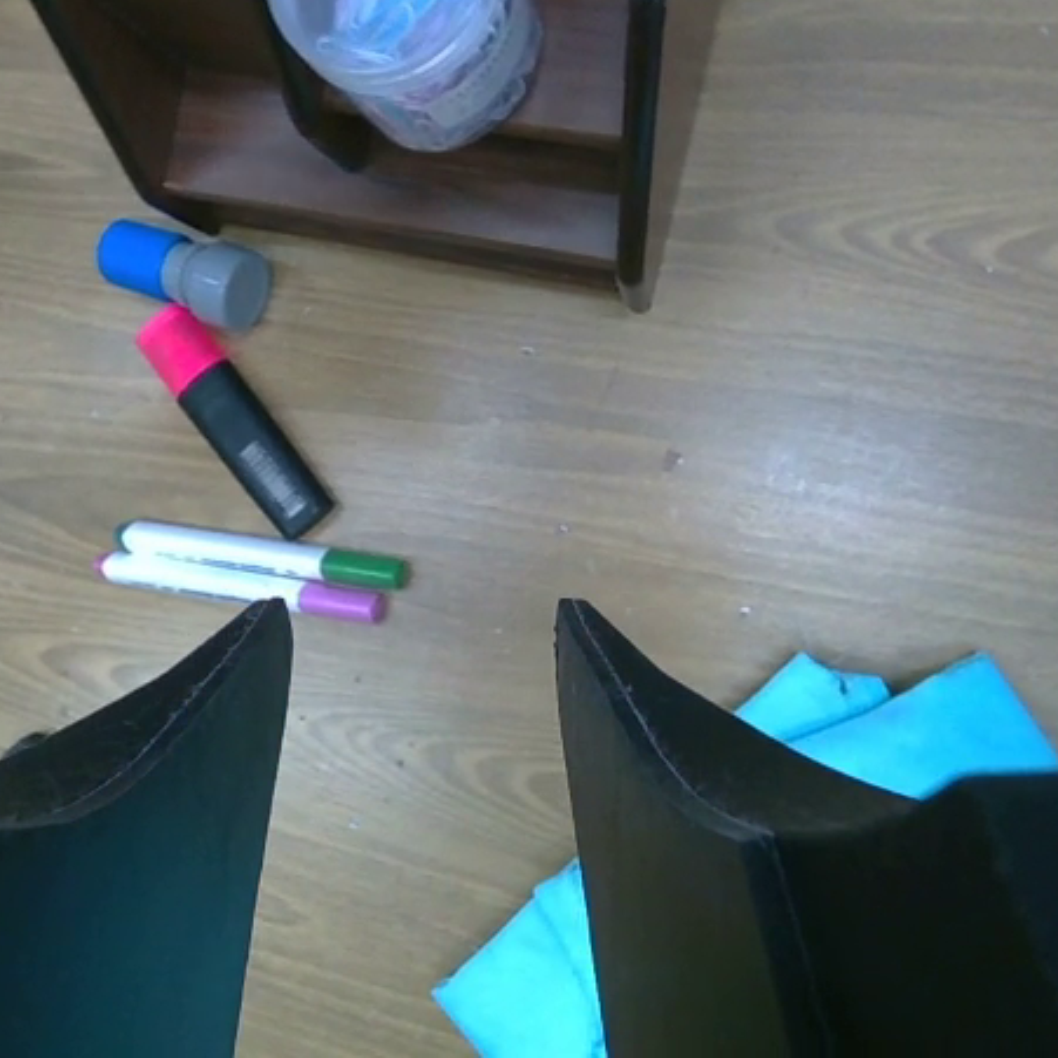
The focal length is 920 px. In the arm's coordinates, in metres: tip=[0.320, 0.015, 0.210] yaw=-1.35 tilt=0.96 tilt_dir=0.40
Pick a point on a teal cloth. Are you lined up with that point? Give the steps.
Teal cloth: pixel (521, 1000)
Spot straight below the gripper: (575, 584)
Gap right in the image ≈ -0.020 m
Gap up in the image ≈ -0.147 m
Image right, in the arm's axes = (cos(yaw), sin(yaw)) = (cos(-1.35), sin(-1.35)) = (0.219, -0.976)
Image up, in the arm's axes = (-sin(yaw), cos(yaw)) = (0.976, 0.219)
Move = gap right × image right + gap up × image up = -0.020 × (0.219, -0.976) + (-0.147) × (0.976, 0.219) = (-0.148, -0.013) m
New position = tip + move = (0.320, 0.015) + (-0.148, -0.013) = (0.172, 0.002) m
Distance to move = √((-0.148)² + (-0.013)²) = 0.149 m
Lined up (within 0.02 m)? 0.149 ≥ 0.02, so no
